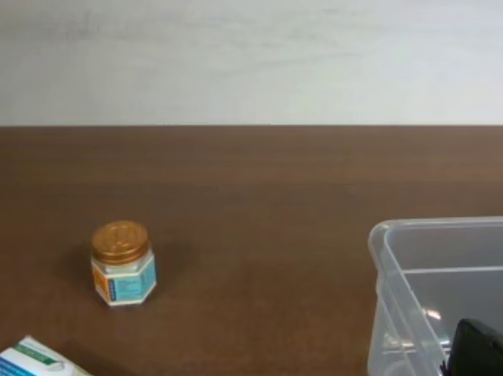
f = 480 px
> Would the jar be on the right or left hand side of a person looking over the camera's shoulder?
left
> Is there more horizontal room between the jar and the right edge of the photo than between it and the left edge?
yes
